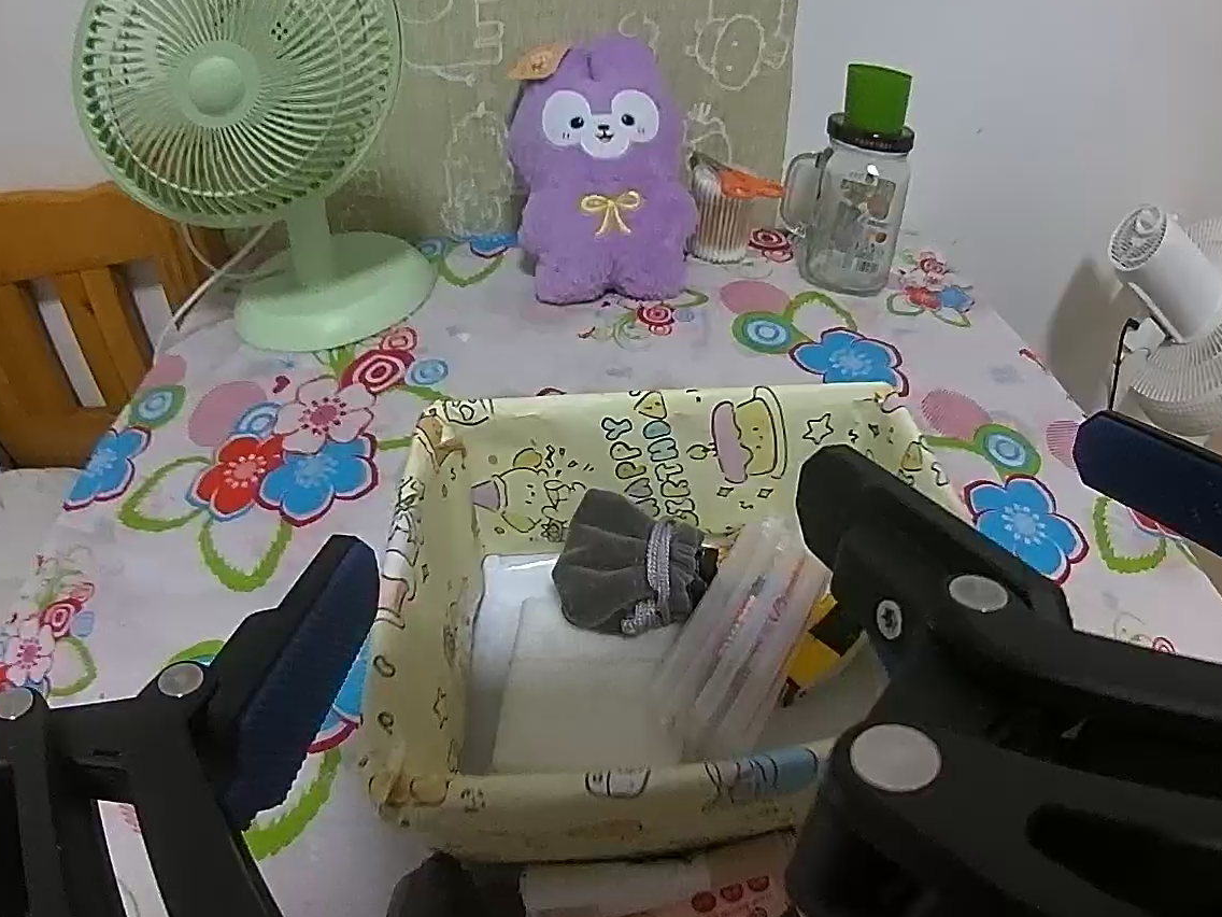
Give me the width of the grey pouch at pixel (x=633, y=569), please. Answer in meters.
0.055 m.

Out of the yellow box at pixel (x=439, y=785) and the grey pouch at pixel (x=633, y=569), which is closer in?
The yellow box.

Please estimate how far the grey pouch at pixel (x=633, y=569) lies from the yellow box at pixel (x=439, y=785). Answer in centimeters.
11.7 cm.

